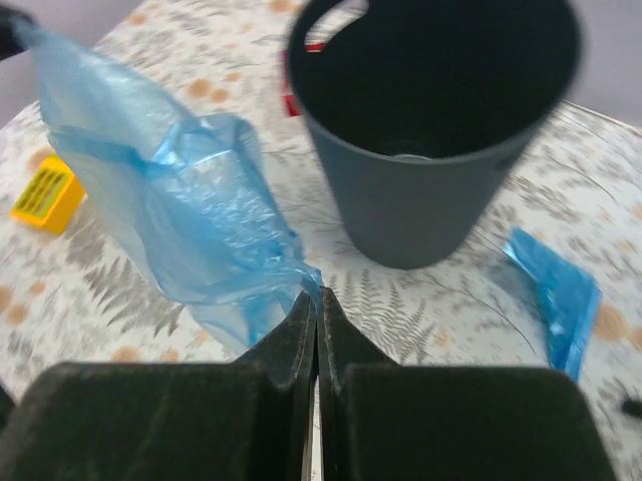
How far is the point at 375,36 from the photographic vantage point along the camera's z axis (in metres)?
0.344

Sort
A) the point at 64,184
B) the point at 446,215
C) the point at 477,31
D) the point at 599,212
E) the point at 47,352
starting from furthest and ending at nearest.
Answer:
1. the point at 64,184
2. the point at 47,352
3. the point at 599,212
4. the point at 477,31
5. the point at 446,215

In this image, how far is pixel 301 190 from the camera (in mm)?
510

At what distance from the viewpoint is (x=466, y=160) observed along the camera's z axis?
219mm

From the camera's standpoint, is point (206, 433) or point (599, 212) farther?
point (599, 212)

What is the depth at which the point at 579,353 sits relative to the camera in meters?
0.380

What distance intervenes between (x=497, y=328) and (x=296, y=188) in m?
0.288

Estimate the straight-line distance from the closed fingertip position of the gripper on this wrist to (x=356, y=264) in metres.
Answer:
0.316

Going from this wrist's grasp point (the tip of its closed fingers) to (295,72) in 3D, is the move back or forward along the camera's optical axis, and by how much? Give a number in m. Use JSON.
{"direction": "forward", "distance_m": 0.133}

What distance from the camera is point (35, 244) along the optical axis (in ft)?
1.775

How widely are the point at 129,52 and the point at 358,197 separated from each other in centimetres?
58.1

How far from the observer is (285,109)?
56.4 cm

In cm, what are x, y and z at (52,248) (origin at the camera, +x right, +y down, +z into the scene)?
(-36.8, 0.4, 53.5)

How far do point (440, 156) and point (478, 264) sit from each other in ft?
0.447

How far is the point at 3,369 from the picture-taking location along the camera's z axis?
478 mm

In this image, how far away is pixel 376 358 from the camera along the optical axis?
8.3cm

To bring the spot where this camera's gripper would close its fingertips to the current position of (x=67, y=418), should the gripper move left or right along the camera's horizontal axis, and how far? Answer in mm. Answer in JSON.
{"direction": "left", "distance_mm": 19}

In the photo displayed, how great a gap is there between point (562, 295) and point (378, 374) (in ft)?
1.337

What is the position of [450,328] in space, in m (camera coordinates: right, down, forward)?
(0.138, 0.089, 0.420)

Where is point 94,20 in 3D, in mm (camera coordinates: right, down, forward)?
(-414, -410, 711)

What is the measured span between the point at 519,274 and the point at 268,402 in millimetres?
447

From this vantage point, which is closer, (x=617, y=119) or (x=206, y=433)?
(x=206, y=433)

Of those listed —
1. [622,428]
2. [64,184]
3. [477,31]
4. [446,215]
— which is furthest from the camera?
[64,184]

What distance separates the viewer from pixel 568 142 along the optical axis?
1.579ft

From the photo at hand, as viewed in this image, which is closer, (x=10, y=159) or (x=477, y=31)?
(x=477, y=31)

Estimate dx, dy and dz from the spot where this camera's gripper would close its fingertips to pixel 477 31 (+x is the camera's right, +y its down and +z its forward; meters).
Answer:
(0.131, -0.196, 0.174)

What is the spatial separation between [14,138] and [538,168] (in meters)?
0.775
